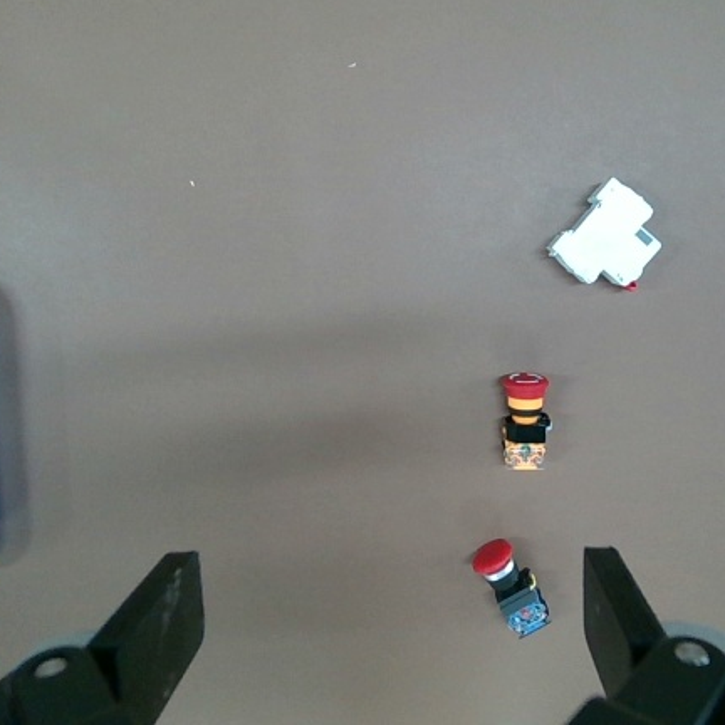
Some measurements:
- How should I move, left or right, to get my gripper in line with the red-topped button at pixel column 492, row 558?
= right
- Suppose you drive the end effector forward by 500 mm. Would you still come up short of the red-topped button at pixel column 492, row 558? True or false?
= false
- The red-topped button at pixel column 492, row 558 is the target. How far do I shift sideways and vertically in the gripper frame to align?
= 64 mm to the right, 186 mm down
